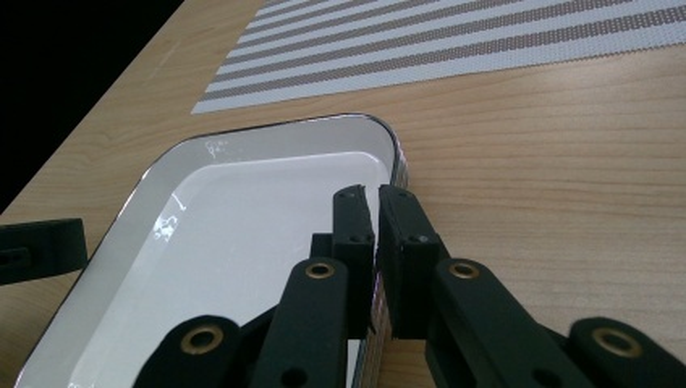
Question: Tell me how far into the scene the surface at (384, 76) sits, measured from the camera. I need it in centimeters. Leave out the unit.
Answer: 21.7

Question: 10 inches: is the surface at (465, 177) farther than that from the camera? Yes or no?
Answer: No.

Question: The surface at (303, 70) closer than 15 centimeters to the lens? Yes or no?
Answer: No.

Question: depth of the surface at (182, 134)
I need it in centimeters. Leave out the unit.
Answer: 27.4

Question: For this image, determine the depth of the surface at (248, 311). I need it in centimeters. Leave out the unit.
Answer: 14.1

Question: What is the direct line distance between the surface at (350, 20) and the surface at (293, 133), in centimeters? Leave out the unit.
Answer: 14.5

